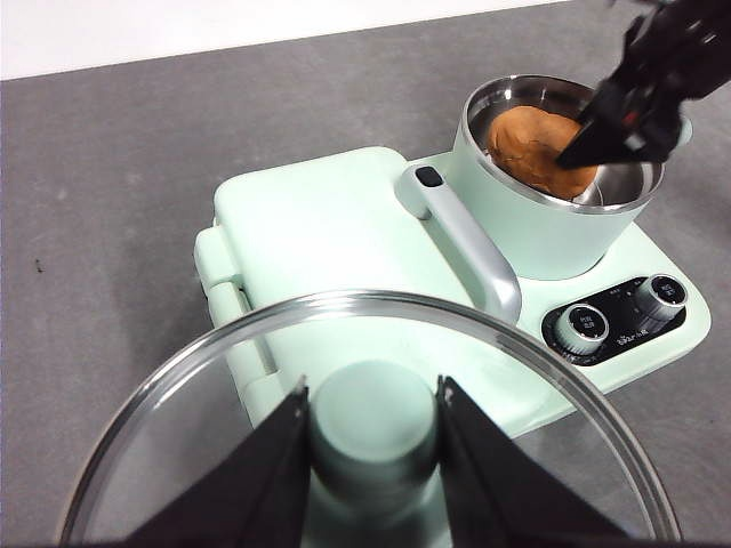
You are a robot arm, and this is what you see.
### What distance is pixel (493, 348) from the camera at? Measure in cm. Reply in plain English.
It's about 18.6 cm away.

### Do you think pixel (248, 81) or pixel (642, 151) is closer to the camera? Reply in plain English.
Pixel (642, 151), I think.

### How far off is pixel (170, 42) from whoever took this picture? Measure in cm. Reply in plain English.
62.8 cm from the camera.

